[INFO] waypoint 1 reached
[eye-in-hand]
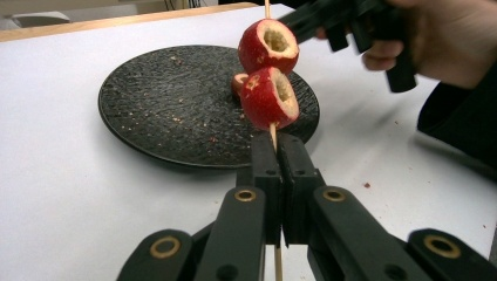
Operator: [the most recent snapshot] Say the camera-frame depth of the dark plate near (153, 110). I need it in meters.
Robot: around 0.231m
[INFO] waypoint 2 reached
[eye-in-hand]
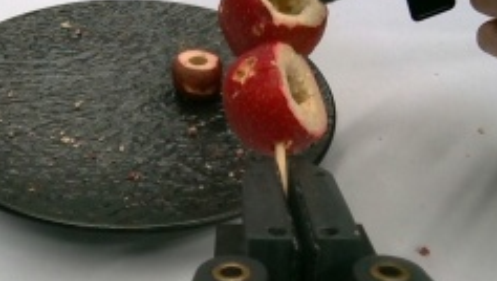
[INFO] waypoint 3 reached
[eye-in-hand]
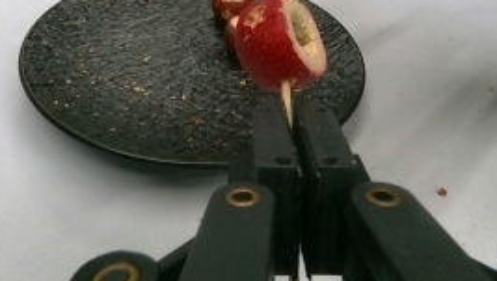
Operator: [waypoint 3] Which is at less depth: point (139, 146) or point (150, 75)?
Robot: point (139, 146)
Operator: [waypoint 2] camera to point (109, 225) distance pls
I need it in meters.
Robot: around 0.170m
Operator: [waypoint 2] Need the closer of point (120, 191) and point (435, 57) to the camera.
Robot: point (120, 191)
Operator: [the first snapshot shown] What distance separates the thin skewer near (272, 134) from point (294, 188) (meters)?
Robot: around 0.042m
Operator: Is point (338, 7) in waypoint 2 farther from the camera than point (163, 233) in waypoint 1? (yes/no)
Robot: yes
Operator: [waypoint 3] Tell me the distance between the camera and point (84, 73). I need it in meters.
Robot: around 0.230m
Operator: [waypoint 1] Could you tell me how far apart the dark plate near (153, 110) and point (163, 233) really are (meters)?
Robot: around 0.190m
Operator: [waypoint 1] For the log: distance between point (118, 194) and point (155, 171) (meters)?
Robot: around 0.031m
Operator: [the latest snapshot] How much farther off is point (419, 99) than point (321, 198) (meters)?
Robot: around 0.195m
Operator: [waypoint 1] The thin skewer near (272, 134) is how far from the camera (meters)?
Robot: around 0.115m
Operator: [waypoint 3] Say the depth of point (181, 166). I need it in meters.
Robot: around 0.184m
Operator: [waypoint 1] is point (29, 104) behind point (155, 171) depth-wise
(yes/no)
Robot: yes
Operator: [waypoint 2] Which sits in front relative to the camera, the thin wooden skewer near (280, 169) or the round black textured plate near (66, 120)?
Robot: the thin wooden skewer
